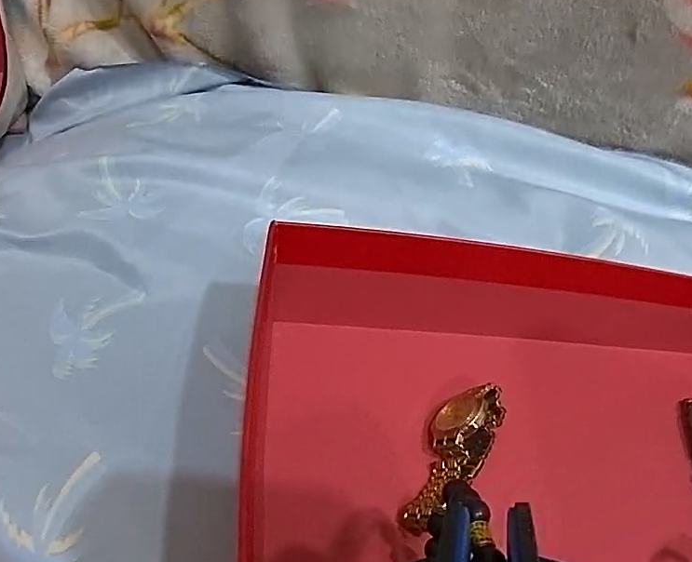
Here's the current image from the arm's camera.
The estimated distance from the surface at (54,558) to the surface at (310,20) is 32.0 cm.
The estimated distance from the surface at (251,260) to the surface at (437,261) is 8.7 cm.
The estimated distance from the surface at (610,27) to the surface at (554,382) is 22.2 cm.
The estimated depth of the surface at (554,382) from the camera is 22.7 cm.
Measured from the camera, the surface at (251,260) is 25.7 cm away.
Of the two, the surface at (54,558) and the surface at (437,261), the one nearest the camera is the surface at (54,558).
